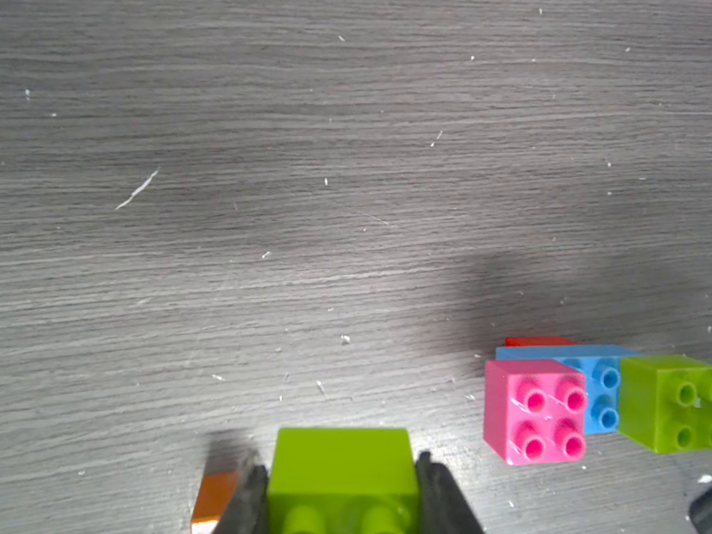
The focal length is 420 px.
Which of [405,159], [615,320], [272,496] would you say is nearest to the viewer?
[272,496]

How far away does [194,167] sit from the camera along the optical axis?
183mm

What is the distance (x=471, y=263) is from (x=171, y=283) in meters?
0.143

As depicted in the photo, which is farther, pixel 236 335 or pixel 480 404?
pixel 480 404

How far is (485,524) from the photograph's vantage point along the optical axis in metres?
0.223

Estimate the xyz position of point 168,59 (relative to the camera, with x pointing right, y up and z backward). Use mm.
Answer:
(-82, 85, -178)

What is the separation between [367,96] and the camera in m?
0.198

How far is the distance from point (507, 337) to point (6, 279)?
23.1 cm

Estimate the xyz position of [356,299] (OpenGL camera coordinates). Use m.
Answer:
(0.000, -0.014, -0.202)

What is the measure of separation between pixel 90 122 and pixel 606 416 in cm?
24.5

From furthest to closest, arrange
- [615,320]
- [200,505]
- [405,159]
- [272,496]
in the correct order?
[615,320], [405,159], [200,505], [272,496]

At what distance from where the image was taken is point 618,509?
0.240m

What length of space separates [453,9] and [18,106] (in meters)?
0.199

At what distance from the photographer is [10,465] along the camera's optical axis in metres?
0.174

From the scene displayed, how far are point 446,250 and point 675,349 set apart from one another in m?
0.144

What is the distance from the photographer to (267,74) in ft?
0.615

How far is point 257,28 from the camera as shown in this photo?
0.608 ft

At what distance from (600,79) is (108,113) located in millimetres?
240

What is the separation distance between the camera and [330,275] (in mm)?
199

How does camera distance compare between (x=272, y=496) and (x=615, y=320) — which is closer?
(x=272, y=496)

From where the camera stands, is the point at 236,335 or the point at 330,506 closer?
the point at 330,506

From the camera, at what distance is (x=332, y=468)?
85 mm

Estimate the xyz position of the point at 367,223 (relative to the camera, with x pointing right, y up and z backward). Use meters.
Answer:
(0.005, 0.020, -0.201)
